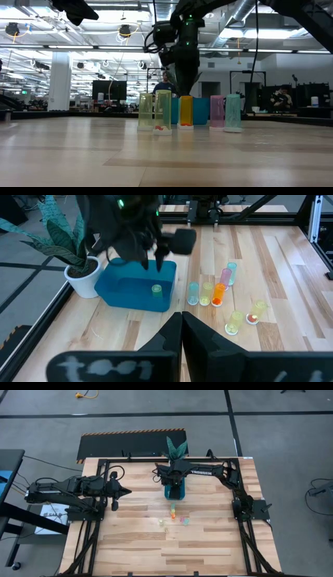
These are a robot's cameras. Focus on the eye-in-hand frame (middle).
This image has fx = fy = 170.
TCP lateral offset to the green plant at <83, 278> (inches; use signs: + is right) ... -9
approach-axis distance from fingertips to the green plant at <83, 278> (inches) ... 12
